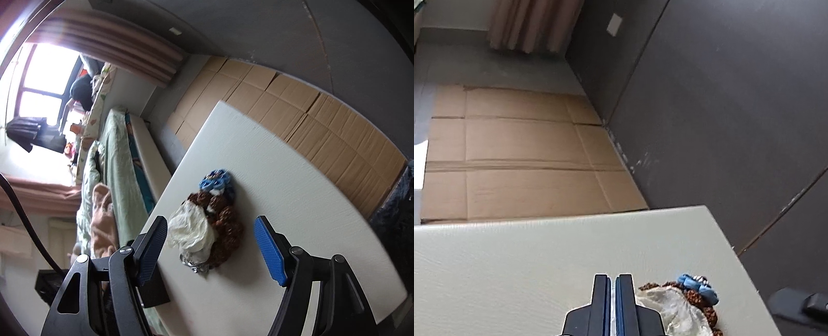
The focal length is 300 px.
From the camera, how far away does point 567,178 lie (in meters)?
0.938

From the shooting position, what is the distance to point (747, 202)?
0.671 meters

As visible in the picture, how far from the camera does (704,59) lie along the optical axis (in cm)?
79.4

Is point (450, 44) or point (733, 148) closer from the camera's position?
point (733, 148)

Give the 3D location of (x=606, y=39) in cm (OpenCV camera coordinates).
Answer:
(-5.8, -57.3, 125.8)

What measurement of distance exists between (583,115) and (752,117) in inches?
29.72

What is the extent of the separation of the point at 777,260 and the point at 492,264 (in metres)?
0.607

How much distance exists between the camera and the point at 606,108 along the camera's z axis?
1.243 m

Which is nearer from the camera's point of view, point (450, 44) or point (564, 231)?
point (564, 231)

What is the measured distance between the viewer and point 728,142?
72.9 cm

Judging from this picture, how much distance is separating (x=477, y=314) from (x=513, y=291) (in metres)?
0.031

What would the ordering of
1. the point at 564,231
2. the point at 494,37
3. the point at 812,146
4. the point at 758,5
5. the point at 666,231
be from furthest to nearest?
the point at 494,37, the point at 758,5, the point at 812,146, the point at 666,231, the point at 564,231

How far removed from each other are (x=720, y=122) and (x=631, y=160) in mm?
407

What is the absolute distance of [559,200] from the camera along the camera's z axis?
85.8 cm

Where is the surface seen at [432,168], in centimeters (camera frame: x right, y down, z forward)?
(-53.9, -1.3, 75.2)

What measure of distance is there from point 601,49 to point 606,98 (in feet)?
0.805

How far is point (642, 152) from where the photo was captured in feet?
3.364

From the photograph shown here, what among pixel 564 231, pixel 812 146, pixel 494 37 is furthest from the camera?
pixel 494 37

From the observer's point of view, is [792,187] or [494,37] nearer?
[792,187]

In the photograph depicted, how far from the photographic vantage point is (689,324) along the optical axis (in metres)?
0.174

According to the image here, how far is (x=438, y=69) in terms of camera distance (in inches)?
44.06

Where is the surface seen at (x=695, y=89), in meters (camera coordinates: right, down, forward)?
(0.210, -0.226, 0.825)
